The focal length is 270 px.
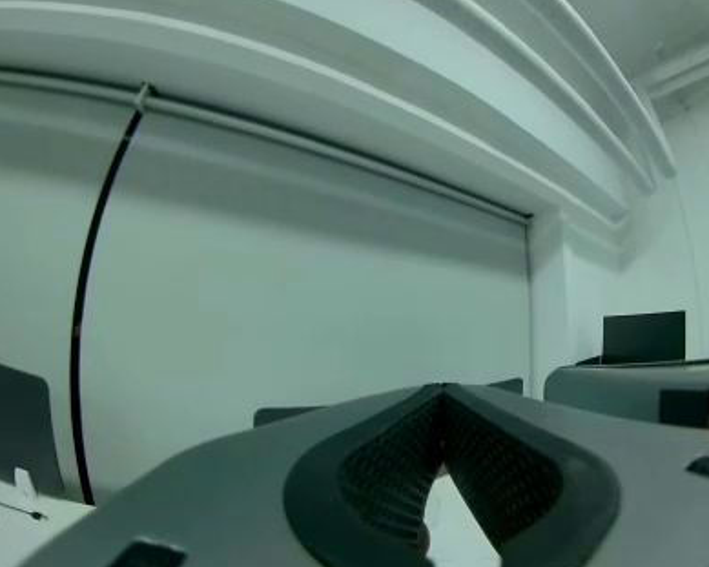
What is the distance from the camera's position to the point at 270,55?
66.1 cm

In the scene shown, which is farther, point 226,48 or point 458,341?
point 458,341

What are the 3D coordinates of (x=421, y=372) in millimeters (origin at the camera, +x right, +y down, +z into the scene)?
(229, 324, 951)

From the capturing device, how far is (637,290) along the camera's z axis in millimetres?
1273

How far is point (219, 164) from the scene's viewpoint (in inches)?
31.56

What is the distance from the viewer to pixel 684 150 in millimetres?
908

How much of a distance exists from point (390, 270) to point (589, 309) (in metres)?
1.118

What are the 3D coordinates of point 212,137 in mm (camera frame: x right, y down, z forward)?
(-469, -436, 798)

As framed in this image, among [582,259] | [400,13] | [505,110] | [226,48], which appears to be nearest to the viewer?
[226,48]

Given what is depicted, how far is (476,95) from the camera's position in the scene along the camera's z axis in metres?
0.801

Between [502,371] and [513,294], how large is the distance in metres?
0.369

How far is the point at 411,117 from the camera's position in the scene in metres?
0.809

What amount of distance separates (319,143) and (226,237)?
0.428 metres

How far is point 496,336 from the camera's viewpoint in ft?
3.586

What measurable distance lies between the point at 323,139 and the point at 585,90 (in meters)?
2.111

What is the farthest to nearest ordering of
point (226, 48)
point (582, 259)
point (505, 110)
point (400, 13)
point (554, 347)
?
point (582, 259), point (554, 347), point (505, 110), point (400, 13), point (226, 48)

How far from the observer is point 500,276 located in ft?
3.767

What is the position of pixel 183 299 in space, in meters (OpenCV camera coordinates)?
(-0.467, 0.051, 0.741)

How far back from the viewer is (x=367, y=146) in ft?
3.017

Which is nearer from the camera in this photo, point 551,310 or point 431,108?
point 431,108

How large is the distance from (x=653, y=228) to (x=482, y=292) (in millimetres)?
1571

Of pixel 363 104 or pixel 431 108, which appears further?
pixel 431 108

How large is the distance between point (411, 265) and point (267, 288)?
0.493m
